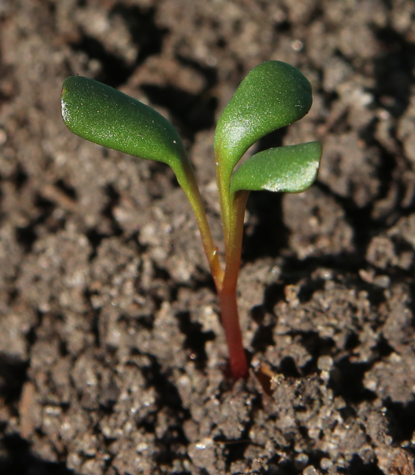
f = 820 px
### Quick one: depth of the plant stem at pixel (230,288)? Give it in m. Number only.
0.064

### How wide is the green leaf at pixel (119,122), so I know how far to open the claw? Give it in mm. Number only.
4

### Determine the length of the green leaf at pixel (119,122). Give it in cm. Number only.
1.0

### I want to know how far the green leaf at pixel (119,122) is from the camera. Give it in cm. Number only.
5.9

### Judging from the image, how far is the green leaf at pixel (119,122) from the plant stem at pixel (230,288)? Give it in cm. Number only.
1.6

